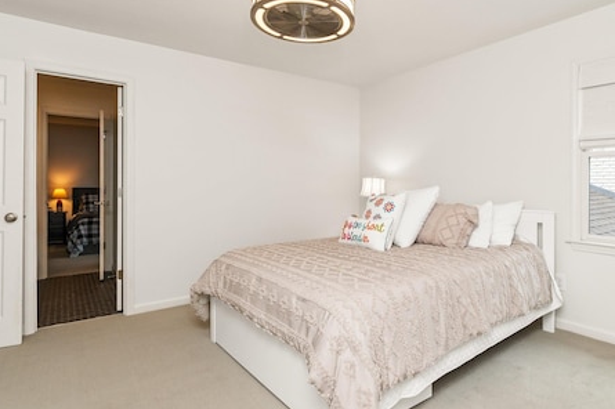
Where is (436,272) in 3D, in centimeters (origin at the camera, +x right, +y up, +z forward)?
(72, -38, 215)

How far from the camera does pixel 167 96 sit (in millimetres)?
3916

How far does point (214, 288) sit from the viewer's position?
9.28 ft

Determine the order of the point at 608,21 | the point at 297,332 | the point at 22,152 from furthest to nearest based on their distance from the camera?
1. the point at 22,152
2. the point at 608,21
3. the point at 297,332

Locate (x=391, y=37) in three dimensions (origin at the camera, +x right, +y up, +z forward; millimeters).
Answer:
(734, 1415, 3432)

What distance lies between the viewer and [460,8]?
2.84 m

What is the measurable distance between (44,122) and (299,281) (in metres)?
4.65

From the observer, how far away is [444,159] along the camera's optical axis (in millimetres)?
3983

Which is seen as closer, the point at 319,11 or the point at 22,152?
the point at 319,11

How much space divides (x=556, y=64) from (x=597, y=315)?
1960 mm

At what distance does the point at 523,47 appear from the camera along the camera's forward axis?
10.7 feet

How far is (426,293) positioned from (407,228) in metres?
1.21

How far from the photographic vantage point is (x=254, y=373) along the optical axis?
2.43m

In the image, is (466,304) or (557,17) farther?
(557,17)

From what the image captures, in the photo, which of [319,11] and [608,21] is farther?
[608,21]

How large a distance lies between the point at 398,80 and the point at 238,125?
6.05ft

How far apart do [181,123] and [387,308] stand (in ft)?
9.63

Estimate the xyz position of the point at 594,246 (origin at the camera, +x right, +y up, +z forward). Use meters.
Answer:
(2.15, -0.31, 2.79)

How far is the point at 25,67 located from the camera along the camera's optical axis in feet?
10.8

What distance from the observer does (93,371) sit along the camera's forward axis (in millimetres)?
2635

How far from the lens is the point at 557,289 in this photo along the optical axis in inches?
114

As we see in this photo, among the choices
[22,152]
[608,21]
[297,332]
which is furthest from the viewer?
[22,152]

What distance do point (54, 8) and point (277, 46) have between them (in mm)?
1651
